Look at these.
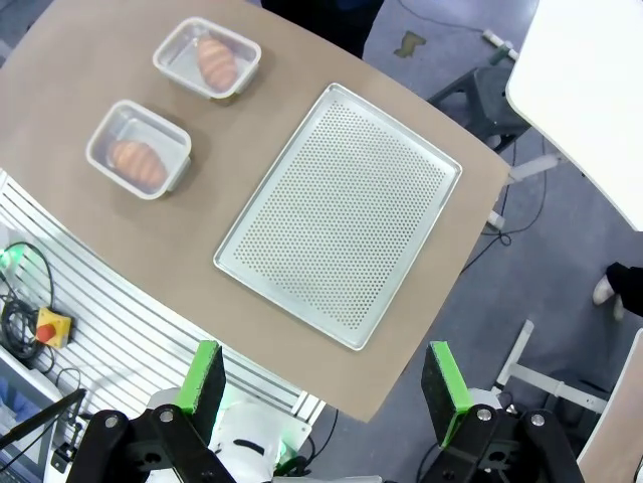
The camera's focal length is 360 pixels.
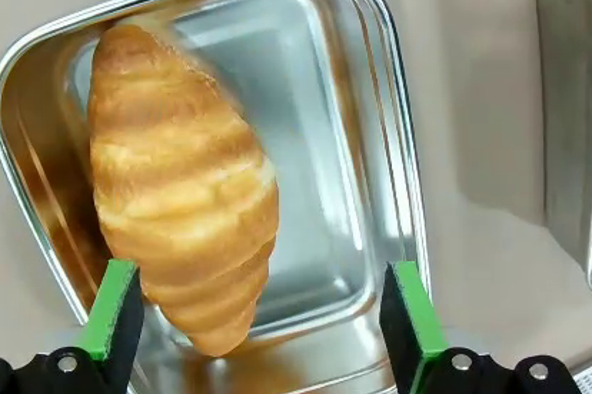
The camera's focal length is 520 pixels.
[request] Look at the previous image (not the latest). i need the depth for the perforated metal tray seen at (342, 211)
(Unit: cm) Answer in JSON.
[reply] {"answer_cm": 64.7}
